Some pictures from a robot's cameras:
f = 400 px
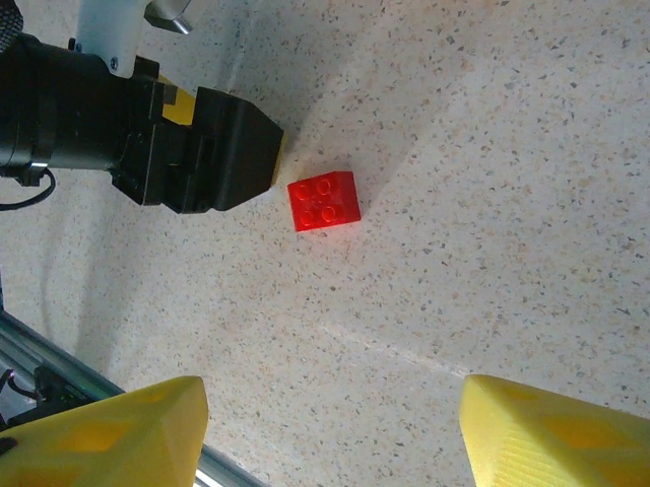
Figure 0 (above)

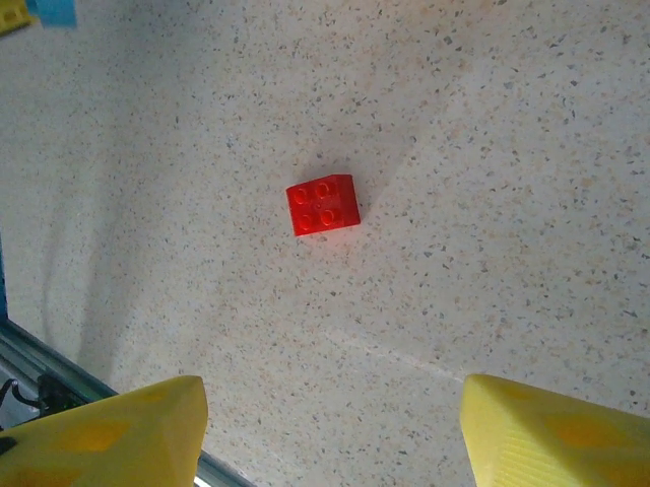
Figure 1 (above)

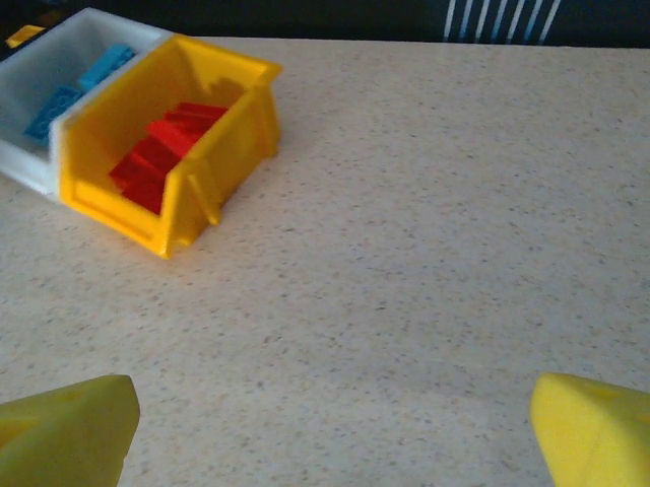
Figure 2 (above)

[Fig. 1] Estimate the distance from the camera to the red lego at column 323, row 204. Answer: roughly 23.8 cm
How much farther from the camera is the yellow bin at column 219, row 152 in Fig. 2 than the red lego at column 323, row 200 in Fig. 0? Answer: 7.0 cm
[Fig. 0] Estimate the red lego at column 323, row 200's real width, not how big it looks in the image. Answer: roughly 4.2 cm
